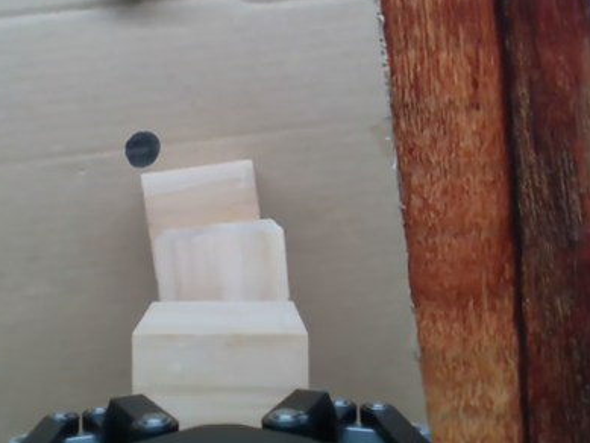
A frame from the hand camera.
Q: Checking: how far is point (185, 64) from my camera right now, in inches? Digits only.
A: 16.3
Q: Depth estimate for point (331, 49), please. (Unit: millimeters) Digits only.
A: 425
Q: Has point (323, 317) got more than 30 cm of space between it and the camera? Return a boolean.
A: true
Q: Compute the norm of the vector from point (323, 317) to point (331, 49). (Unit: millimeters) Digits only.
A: 168
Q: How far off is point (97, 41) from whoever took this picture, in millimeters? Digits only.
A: 405
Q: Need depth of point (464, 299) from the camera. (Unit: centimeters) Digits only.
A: 45.5
